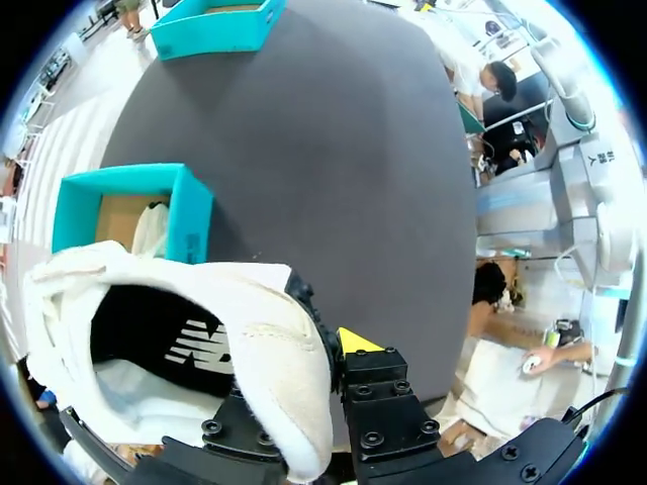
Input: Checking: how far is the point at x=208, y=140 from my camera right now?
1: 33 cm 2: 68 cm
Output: 1
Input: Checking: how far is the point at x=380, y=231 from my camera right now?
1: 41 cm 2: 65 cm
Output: 1
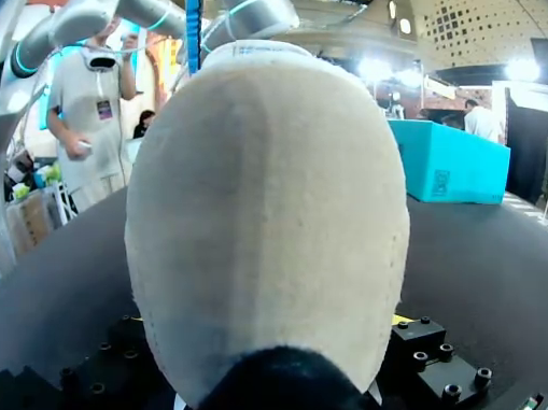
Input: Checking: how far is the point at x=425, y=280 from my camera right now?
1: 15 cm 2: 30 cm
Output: 1
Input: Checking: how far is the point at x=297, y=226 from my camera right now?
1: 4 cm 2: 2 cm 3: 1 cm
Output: 1
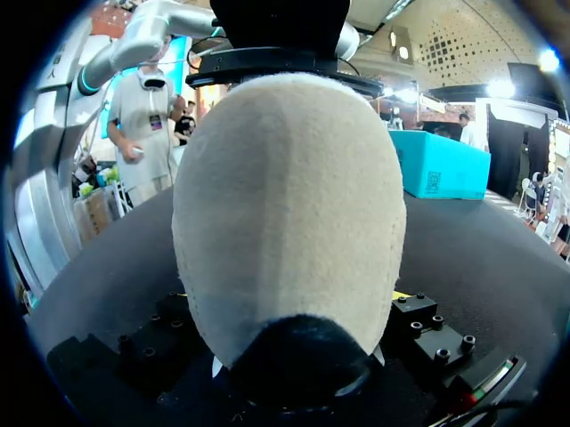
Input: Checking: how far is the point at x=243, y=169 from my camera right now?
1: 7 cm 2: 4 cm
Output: 2
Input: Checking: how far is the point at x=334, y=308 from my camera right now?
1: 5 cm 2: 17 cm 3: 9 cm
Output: 1
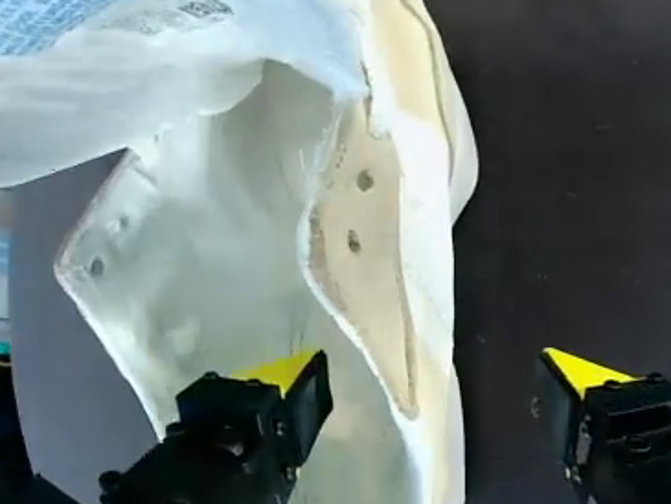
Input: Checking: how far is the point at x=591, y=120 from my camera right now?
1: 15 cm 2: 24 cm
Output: 1
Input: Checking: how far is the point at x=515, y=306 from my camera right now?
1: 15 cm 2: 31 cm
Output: 1
